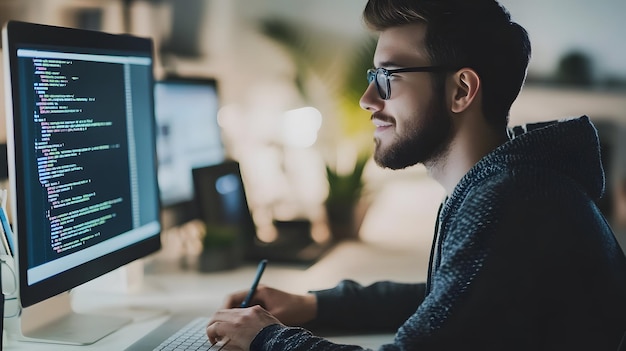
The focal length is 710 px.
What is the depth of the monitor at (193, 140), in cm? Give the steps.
Opposite edges: (185, 77), (191, 199)
Actual size ~ 34.8 cm
Apparent size = sqrt((191 - 185)**2 + (199 - 77)**2) = 122 px
Depth = focal length * actual size / apparent size = 710 * 34.8 / 122 = 202.5 cm
